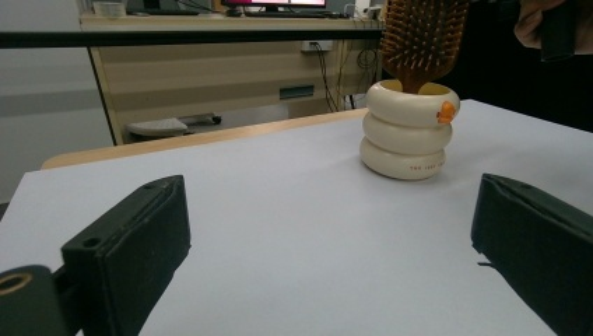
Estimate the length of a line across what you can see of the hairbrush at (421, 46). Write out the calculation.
Physical size ~ 8.2 cm
Edge pixels: (381, 46), (459, 46)
Apparent size = 459 - 381 = 78 px
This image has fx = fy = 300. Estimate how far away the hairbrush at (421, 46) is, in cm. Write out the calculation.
Depth = focal length * physical size / apparent size = 300 * 8.2 / 78 = 31.5 cm
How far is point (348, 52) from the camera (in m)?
1.66
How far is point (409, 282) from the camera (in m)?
0.22
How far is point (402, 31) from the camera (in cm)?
33.0
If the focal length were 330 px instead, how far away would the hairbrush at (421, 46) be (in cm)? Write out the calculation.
Depth = focal length * physical size / apparent size = 330 * 8.2 / 78 = 34.7 cm
